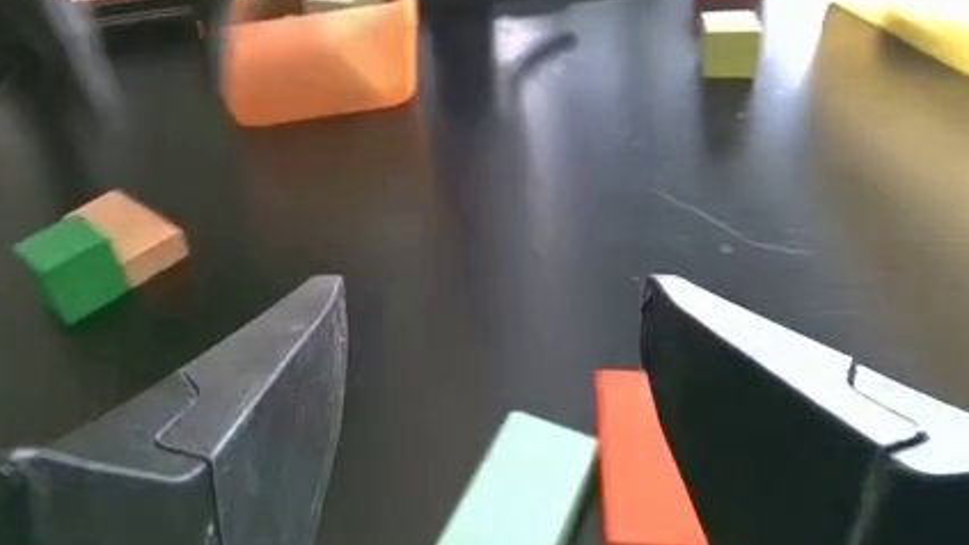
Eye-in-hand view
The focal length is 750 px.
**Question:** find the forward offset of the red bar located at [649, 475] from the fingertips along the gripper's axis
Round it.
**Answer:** About 3 inches, forward only.

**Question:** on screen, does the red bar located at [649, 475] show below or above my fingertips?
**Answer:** The red bar located at [649, 475] appears below the fingertips in the picture.

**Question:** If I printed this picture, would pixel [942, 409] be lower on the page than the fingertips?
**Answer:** Yes.

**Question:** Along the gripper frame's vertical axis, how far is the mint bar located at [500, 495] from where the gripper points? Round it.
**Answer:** It's 4 inches down in the gripper's frame.

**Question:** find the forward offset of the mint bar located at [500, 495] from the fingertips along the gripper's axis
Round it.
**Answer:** About 3 inches, forward only.

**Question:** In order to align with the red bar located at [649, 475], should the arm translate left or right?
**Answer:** Easy: right.

